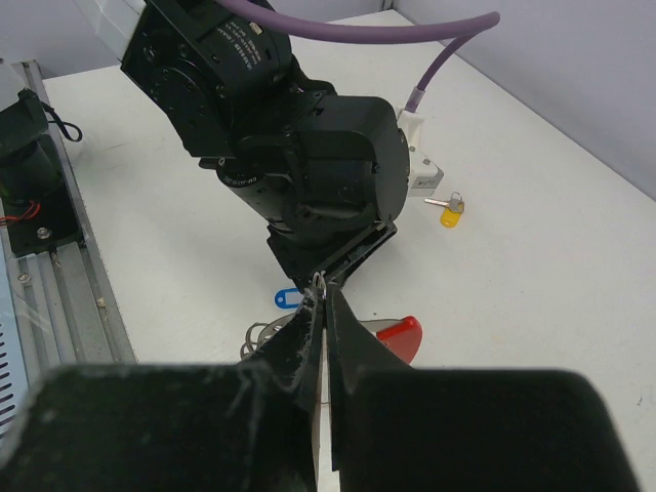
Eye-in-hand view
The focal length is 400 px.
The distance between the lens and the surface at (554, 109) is 67.8 centimeters.
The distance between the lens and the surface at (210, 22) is 19.7 centimeters.
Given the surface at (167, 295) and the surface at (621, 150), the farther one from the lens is the surface at (621, 150).
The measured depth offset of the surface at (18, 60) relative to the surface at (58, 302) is 23.7 centimeters.
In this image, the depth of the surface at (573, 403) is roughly 3.2 centimeters.
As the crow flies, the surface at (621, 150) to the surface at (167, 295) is 68.4 centimeters.
